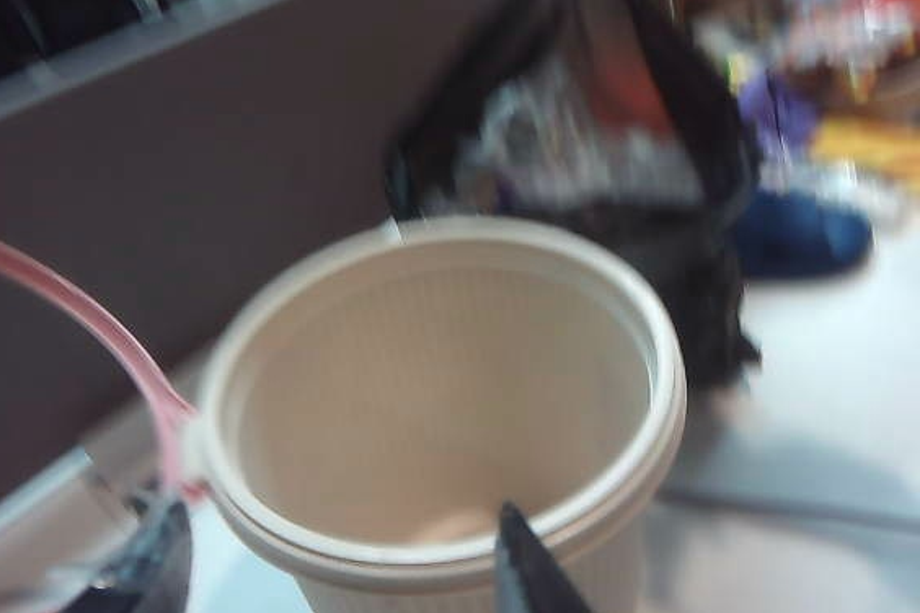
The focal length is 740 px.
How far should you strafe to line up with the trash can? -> I'd say 2.6 cm right.
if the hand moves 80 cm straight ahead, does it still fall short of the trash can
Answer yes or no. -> No.
